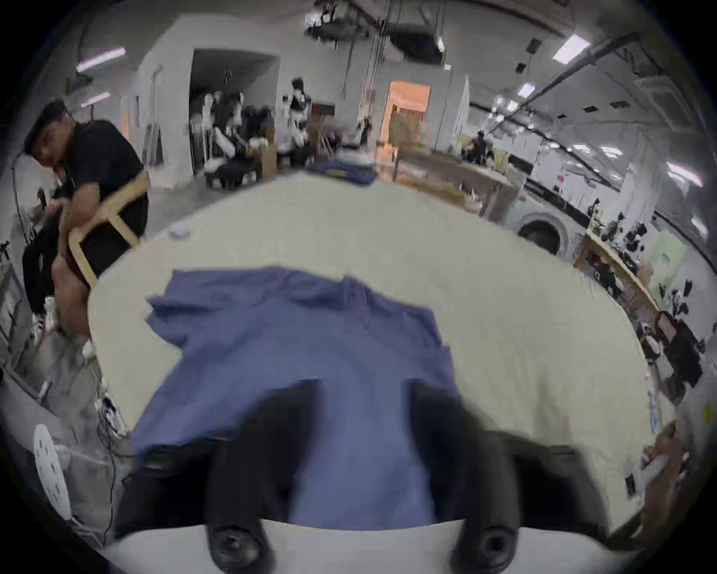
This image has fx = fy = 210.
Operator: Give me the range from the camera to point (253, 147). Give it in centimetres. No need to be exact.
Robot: 213 centimetres
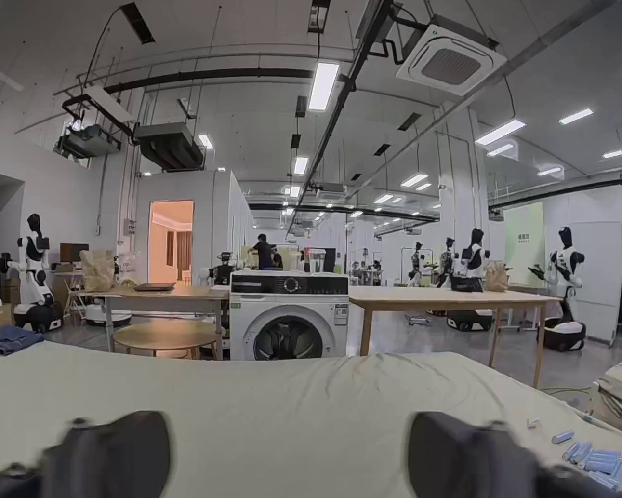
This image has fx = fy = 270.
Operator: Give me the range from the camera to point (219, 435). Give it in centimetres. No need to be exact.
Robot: 40 centimetres
